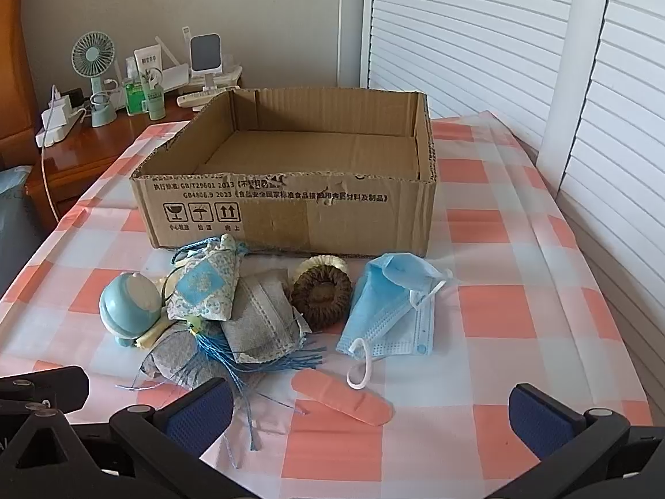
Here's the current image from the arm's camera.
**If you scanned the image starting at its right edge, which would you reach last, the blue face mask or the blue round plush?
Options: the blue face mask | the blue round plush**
the blue round plush

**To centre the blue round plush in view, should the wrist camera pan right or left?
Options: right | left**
left

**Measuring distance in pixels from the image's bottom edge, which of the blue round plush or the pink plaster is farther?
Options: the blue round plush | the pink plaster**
the blue round plush

